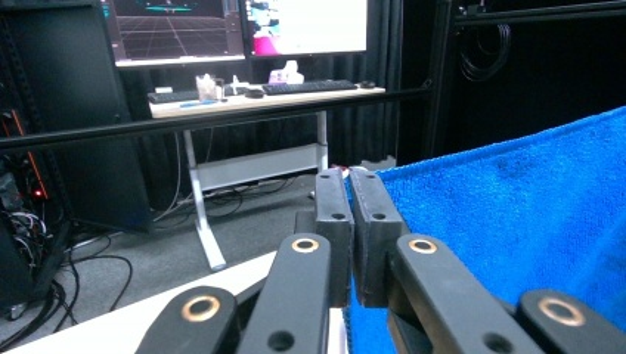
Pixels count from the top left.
sensor-to-point at (276, 136) distance	2.16 metres
the point at (220, 250) depth (from camera)	1.58 metres
measured depth of the point at (288, 33)	1.57 metres
